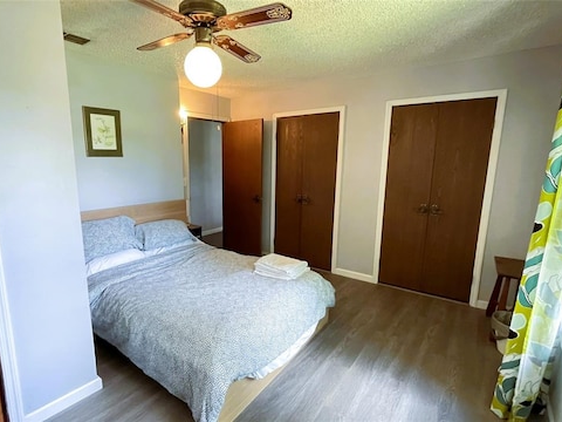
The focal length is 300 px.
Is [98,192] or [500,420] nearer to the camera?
[500,420]

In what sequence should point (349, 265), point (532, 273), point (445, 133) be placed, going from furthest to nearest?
point (349, 265) → point (445, 133) → point (532, 273)

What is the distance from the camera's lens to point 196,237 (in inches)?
134

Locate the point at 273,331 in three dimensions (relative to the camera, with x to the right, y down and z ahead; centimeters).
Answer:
(-5, 72, 180)

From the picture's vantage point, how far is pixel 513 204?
9.57ft

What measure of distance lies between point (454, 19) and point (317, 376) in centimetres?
259

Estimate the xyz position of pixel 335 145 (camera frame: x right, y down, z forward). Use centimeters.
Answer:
(65, -80, 372)

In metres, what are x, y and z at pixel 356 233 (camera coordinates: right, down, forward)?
(0.91, 0.28, 3.74)

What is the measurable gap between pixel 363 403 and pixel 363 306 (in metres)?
1.30

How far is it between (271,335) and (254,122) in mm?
3042

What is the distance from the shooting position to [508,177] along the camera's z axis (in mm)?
2908

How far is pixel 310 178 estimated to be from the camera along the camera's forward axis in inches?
155

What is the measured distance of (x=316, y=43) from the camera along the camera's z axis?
98.1 inches

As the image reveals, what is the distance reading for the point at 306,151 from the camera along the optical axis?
12.9ft

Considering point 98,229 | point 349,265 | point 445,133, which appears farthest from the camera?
point 349,265

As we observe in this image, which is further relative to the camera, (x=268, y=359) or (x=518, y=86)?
(x=518, y=86)

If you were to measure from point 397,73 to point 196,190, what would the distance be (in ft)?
11.9

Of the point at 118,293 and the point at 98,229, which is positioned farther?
the point at 98,229

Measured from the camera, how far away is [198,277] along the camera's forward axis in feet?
7.54

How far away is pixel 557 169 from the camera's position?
1562 millimetres

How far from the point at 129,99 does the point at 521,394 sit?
3749 millimetres

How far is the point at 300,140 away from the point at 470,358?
2.84 meters

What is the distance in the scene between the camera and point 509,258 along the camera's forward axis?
296 centimetres
